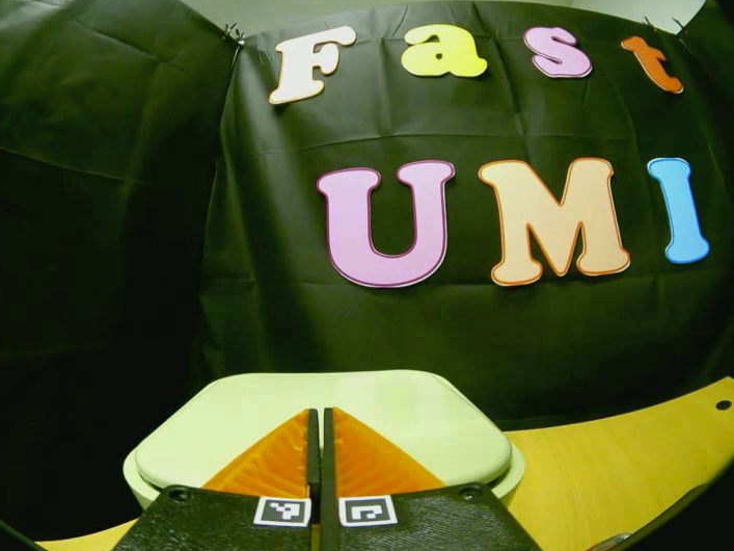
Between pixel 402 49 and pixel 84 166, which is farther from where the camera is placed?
pixel 402 49

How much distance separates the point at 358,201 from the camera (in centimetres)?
71.3

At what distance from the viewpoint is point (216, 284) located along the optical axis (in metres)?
0.800

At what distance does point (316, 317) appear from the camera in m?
0.752

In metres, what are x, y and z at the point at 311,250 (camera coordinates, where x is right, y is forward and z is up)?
(-0.127, 0.749, 0.066)

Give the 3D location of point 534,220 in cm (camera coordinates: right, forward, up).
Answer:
(35.5, 62.1, 12.0)

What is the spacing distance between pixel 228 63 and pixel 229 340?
3.170ft

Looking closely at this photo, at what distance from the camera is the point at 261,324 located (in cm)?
79.6

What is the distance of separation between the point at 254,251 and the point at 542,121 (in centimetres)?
79.8

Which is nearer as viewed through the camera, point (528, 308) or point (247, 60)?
point (528, 308)

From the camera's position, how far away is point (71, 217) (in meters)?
0.392

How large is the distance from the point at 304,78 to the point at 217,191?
441mm

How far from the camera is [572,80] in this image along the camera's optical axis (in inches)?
22.48

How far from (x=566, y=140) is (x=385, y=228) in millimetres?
493

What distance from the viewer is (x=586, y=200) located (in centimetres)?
58.5

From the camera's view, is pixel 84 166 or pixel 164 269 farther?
pixel 164 269

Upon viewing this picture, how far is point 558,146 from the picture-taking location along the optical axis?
1.973ft
